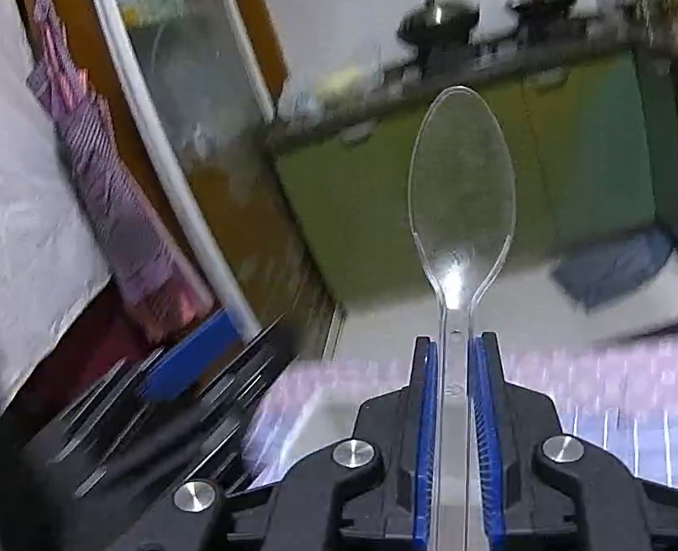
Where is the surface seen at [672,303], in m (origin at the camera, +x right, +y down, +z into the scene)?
(1.055, 0.112, 1.374)

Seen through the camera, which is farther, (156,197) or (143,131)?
(156,197)

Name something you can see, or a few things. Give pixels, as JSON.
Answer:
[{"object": "clear plastic spoon", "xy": [462, 216]}]

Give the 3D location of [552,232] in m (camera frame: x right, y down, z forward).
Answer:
(0.772, -0.153, 1.731)

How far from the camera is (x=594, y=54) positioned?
1.360 m

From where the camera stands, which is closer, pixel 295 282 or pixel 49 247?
pixel 49 247

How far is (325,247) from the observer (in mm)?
1901

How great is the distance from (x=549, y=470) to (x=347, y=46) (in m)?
2.156

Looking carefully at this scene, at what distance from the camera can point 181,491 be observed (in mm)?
79

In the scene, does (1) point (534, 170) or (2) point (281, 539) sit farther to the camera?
(1) point (534, 170)

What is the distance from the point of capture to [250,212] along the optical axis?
1573mm

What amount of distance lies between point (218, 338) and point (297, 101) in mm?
1666

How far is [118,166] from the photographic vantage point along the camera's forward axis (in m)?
1.168

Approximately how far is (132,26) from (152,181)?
1.331 feet

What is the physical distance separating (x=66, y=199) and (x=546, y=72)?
1471 millimetres

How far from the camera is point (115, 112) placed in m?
1.173

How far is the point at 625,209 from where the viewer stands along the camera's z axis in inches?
64.34

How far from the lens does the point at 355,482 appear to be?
7.9 centimetres
